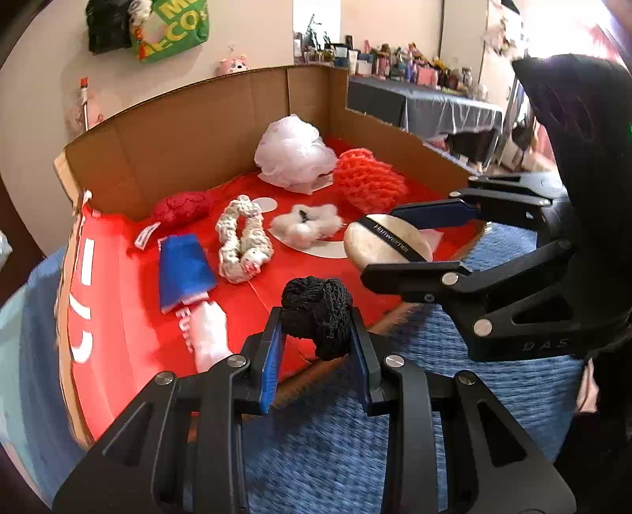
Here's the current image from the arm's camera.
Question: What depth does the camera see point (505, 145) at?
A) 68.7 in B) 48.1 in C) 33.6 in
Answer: A

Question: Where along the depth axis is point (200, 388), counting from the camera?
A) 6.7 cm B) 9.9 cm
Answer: A

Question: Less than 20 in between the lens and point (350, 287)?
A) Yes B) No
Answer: A

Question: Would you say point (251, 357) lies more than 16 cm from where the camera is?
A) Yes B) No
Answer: B

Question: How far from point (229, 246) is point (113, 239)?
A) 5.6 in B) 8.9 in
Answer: A

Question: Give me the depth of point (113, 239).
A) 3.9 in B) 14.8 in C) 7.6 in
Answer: C

